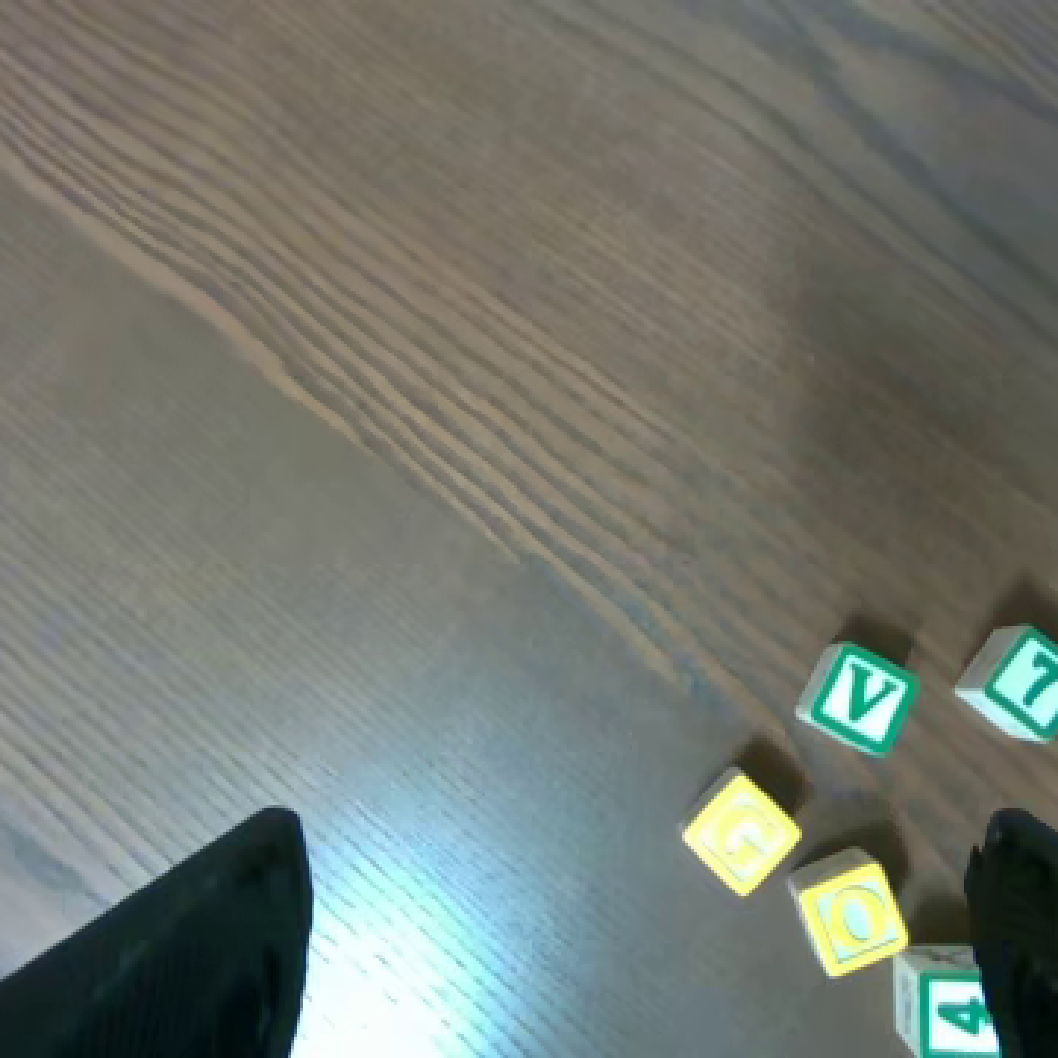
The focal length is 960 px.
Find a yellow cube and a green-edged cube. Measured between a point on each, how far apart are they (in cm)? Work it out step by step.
Yellow cube: at (739, 833), depth: about 32.3 cm
Green-edged cube: at (1027, 680), depth: about 33.1 cm
Difference in the image plane: about 11.3 cm
Depth difference = 33.1 - 32.3 = 0.8 cm
Total distance = sqrt(difference in the image plane^2 + depth difference^2) = sqrt(11.3^2 + 0.8^2) = 11.3 cm
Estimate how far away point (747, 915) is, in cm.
34.8
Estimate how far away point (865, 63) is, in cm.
40.1
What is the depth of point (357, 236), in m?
0.390
